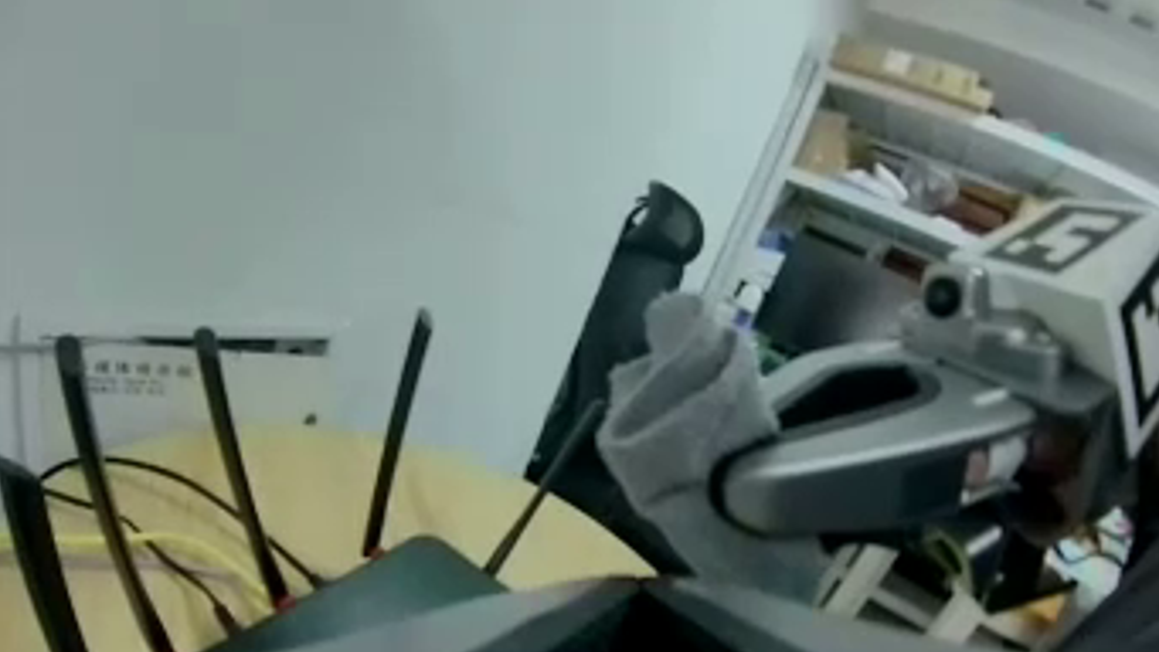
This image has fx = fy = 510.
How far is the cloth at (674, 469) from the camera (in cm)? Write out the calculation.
Actual size: about 4.5 cm
Opposite edges: (620, 487), (766, 439)
Apparent size = sqrt((766 - 620)^2 + (487 - 439)^2) = 154 px
Depth = focal length * actual size / apparent size = 510 * 4.5 / 154 = 14.9 cm
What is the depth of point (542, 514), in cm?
53.2
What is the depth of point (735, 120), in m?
1.423
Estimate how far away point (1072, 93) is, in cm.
160.4
